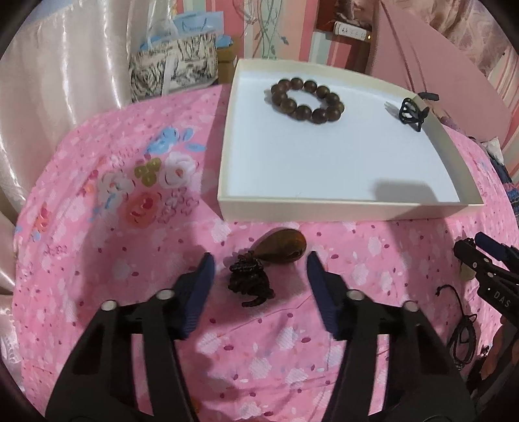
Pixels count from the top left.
The side of the image the white tray seen at column 365, row 166 must move toward to reach the brown teardrop pendant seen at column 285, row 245 is the left.
In this shot, the vertical image direction of the white tray seen at column 365, row 166 with respect to the brown teardrop pendant is up.
